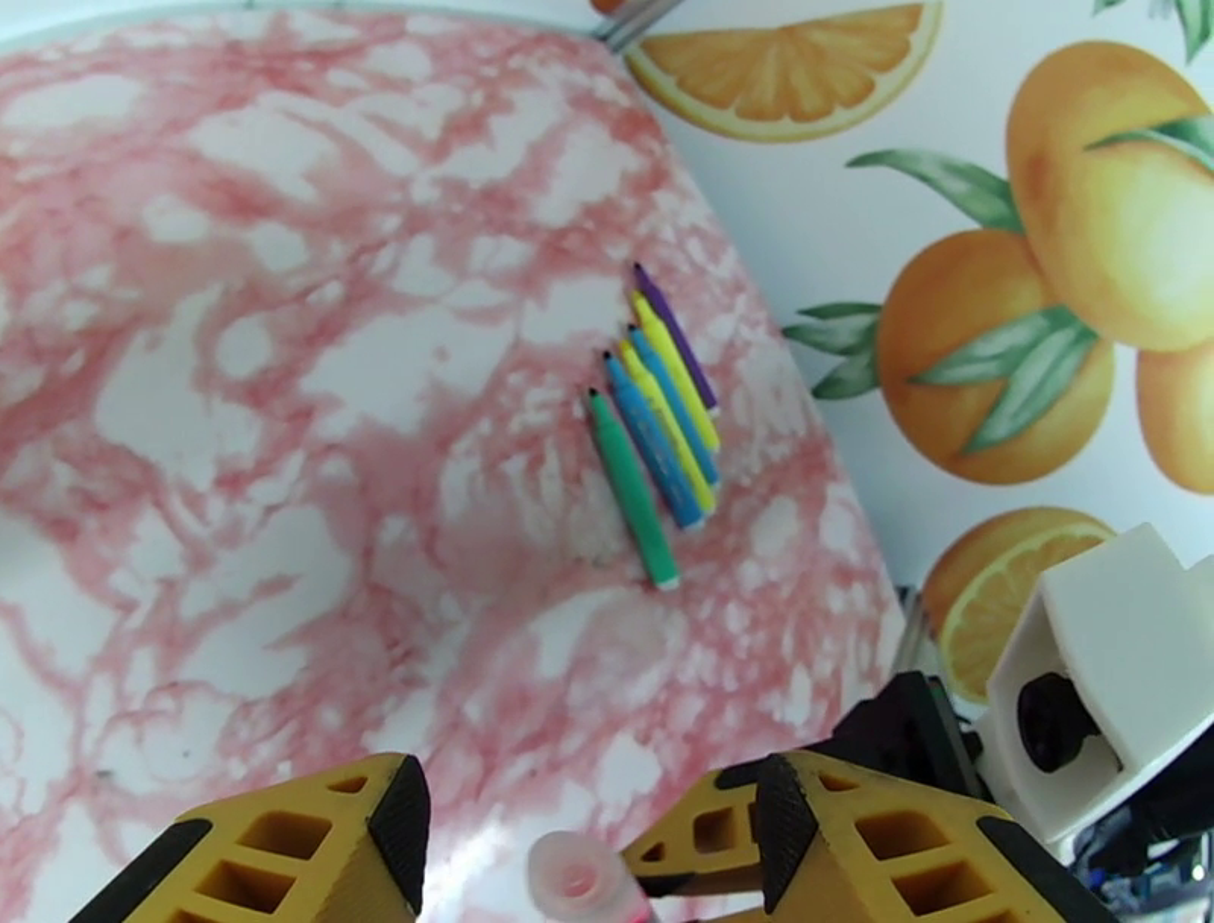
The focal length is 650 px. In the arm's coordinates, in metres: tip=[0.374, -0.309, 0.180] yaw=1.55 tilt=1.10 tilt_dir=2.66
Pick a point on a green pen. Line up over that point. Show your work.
Green pen: at (630, 488)
Where the gripper would land: (296, 747)
Gap right in the image ≈ 0.169 m
Gap up in the image ≈ 0.154 m
Image right, in the arm's axes = (cos(yaw), sin(yaw)) = (cos(1.55), sin(1.55)) = (0.021, 1.000)
Image up, in the arm's axes = (-sin(yaw), cos(yaw)) = (-1.000, 0.021)
Move = gap right × image right + gap up × image up = 0.169 × (0.021, 1.000) + 0.154 × (-1.000, 0.021) = (-0.150, 0.172) m
Target = tip + move = (0.374, -0.309) + (-0.150, 0.172) = (0.224, -0.137) m
Distance to move = √((-0.150)² + 0.172²) = 0.228 m
Already lined up (within 0.02 m)? 0.228 ≥ 0.02, so no
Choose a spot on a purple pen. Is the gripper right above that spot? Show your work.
Purple pen: at (642, 280)
Where the gripper would land: (296, 747)
Gap right in the image ≈ 0.182 m
Gap up in the image ≈ 0.315 m
Image right, in the arm's axes = (cos(yaw), sin(yaw)) = (cos(1.55), sin(1.55)) = (0.021, 1.000)
Image up, in the arm's axes = (-sin(yaw), cos(yaw)) = (-1.000, 0.021)
Move = gap right × image right + gap up × image up = 0.182 × (0.021, 1.000) + 0.315 × (-1.000, 0.021) = (-0.311, 0.189) m
Target = tip + move = (0.374, -0.309) + (-0.311, 0.189) = (0.063, -0.120) m
Distance to move = √((-0.311)² + 0.189²) = 0.364 m
Lined up (within 0.02 m)? 0.364 ≥ 0.02, so no
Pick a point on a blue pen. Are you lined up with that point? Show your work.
Blue pen: at (659, 456)
Where the gripper would land: (296, 747)
Gap right in the image ≈ 0.192 m
Gap up in the image ≈ 0.180 m
Image right, in the arm's axes = (cos(yaw), sin(yaw)) = (cos(1.55), sin(1.55)) = (0.021, 1.000)
Image up, in the arm's axes = (-sin(yaw), cos(yaw)) = (-1.000, 0.021)
Move = gap right × image right + gap up × image up = 0.192 × (0.021, 1.000) + 0.180 × (-1.000, 0.021) = (-0.176, 0.196) m
Target = tip + move = (0.374, -0.309) + (-0.176, 0.196) = (0.198, -0.113) m
Distance to move = √((-0.176)² + 0.196²) = 0.263 m
Lined up (within 0.02 m)? 0.263 ≥ 0.02, so no
